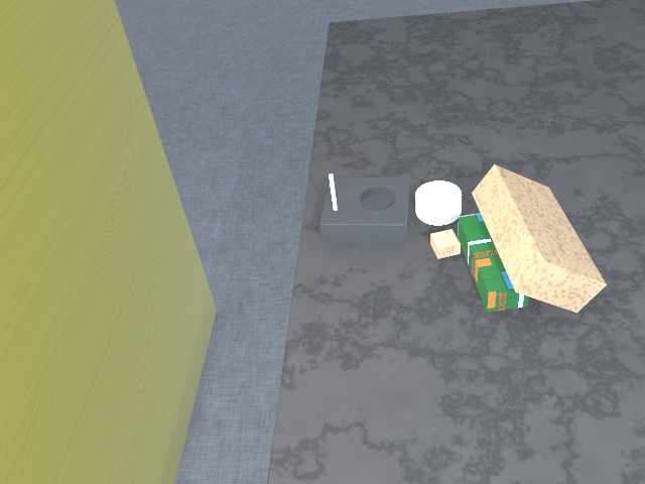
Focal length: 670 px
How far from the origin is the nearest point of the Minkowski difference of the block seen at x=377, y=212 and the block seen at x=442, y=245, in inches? 1.0
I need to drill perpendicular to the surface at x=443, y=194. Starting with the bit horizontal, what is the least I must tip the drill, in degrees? 90
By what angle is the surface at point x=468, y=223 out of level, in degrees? 1
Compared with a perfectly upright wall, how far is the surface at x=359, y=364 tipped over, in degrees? 90
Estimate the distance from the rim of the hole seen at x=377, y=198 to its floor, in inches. 0.4
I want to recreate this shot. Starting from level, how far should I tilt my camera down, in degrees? 42
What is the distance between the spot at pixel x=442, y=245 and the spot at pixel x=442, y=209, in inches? 2.0
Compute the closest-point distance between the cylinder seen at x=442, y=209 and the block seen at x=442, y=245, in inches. 1.0
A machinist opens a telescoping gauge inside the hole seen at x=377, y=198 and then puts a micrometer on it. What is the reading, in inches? 1.6
